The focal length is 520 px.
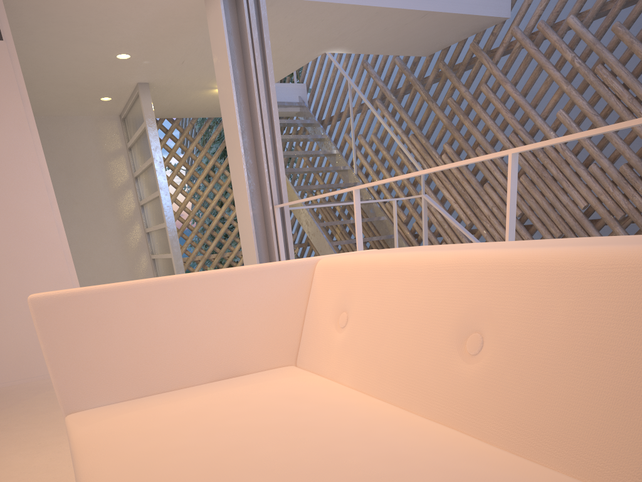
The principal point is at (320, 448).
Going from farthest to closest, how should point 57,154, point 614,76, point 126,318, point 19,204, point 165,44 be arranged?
1. point 57,154
2. point 165,44
3. point 614,76
4. point 19,204
5. point 126,318

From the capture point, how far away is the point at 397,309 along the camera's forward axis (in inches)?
22.4

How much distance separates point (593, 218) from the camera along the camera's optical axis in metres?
3.82

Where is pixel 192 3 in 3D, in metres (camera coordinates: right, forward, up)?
(-0.45, 1.82, 1.57)

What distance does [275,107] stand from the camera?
1.80 m

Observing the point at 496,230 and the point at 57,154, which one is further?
the point at 57,154

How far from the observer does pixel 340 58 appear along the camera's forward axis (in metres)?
3.26

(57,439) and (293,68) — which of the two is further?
(293,68)

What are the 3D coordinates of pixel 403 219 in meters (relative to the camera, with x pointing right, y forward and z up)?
(0.50, 3.11, 1.38)

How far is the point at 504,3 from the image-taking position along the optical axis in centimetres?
225

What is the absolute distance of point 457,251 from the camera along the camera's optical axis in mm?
502

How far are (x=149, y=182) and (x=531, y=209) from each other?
2126 millimetres

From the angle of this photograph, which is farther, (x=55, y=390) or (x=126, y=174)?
(x=126, y=174)

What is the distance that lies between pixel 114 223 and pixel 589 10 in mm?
2756

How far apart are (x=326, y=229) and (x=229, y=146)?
2041 mm

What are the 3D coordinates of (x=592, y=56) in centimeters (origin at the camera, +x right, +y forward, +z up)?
(186, 353, 269)

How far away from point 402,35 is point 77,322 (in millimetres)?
2533

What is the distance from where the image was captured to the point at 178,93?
2.87 m

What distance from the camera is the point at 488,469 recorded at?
376 millimetres

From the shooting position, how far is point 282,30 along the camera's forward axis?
7.04 feet

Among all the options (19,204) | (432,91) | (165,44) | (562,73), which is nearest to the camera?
(19,204)

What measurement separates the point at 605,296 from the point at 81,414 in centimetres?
57

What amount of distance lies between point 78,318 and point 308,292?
0.31 metres
